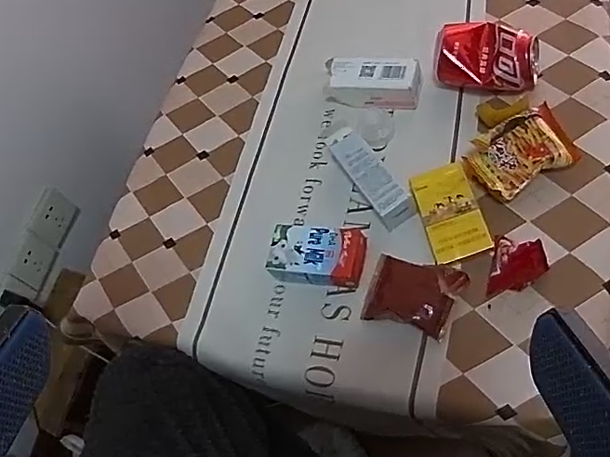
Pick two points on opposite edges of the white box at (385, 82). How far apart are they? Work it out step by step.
True span: about 10.2 cm
Opposite edges: (329, 81), (421, 84)
Span in the image = sqrt((421 - 329)^2 + (84 - 81)^2) = 92 px
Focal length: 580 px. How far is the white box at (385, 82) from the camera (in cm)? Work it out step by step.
Depth = focal length * true span / span in the image = 580 * 10.2 / 92 = 64.3 cm
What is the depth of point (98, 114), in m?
1.06
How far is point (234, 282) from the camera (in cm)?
57.2
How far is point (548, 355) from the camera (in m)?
0.10
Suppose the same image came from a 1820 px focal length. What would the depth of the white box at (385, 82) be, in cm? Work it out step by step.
Depth = focal length * true span / span in the image = 1820 * 10.2 / 92 = 201.8 cm
